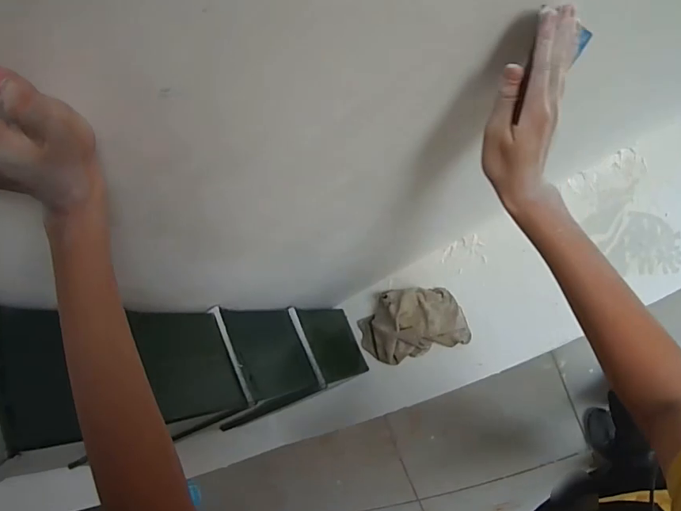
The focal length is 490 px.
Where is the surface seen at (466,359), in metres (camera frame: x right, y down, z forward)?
(0.230, 0.198, 0.885)

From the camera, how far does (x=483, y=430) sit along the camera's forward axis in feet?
4.521

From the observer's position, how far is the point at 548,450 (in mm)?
1274

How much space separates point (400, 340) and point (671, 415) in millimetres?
648

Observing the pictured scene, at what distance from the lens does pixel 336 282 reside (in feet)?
2.871

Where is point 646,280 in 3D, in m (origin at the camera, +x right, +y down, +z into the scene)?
(0.523, 0.052, 0.725)

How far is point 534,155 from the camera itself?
36.9cm

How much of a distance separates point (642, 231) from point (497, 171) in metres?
0.520

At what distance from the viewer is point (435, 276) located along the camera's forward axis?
0.919 metres

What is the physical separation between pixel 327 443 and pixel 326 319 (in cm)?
85.7

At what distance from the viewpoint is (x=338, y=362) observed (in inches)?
39.80

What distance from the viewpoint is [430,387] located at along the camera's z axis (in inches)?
36.12

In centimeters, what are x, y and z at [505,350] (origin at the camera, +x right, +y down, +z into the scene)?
(29.9, 18.0, 85.8)

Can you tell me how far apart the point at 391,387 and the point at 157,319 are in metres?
0.467

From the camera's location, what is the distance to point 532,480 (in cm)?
128.6

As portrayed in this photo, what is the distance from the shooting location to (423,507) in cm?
148.2
